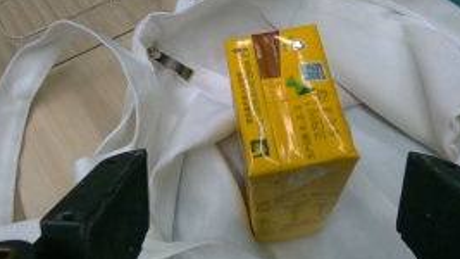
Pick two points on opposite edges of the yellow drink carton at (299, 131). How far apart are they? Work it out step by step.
Physical size ~ 3.9 cm
Opposite edges: (241, 139), (347, 126)
Size in the image = sqrt((347 - 241)**2 + (139 - 126)**2) = 107 px
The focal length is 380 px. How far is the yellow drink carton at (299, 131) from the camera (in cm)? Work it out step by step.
Distance = focal length * physical size / size in the image = 380 * 3.9 / 107 = 13.9 cm
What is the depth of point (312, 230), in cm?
21.2
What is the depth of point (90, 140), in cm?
25.7
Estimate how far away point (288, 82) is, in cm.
14.5
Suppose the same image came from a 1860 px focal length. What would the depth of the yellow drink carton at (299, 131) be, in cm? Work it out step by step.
Distance = focal length * physical size / size in the image = 1860 * 3.9 / 107 = 67.8 cm
